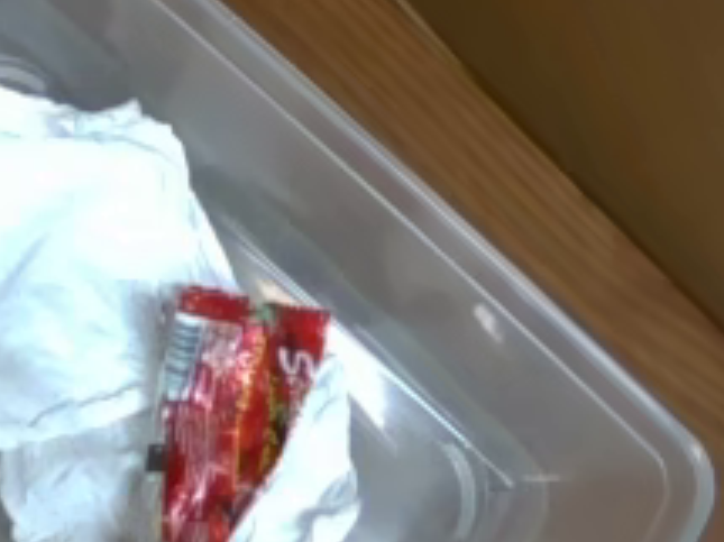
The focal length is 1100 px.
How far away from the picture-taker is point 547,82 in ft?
1.66

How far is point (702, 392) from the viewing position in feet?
1.74

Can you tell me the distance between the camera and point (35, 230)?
0.39 meters

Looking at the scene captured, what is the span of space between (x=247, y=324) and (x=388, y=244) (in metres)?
0.06

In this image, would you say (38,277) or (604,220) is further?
(604,220)

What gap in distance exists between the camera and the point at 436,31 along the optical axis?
51.8cm

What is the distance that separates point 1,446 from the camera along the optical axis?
0.37m

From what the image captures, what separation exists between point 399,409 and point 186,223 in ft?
0.39

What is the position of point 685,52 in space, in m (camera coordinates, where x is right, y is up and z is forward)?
(0.118, 0.081, 0.452)

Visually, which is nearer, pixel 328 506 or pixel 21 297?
pixel 21 297

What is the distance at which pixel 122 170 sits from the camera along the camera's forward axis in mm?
403

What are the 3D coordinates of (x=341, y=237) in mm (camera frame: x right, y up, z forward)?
(-9, 12, 424)

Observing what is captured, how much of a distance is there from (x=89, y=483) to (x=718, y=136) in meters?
0.28

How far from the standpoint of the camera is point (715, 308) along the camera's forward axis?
53.9 centimetres

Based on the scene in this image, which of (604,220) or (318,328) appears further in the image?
(604,220)

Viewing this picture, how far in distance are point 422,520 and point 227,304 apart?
12.6 centimetres

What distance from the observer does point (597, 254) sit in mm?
525

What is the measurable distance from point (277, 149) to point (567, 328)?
115mm

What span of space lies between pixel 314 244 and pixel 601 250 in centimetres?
15.0

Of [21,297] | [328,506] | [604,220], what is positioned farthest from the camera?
[604,220]

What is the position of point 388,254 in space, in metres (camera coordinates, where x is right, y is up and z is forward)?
(0.008, 0.006, 0.410)

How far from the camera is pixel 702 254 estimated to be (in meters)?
0.52

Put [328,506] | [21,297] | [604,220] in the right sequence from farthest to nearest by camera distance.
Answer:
[604,220]
[328,506]
[21,297]
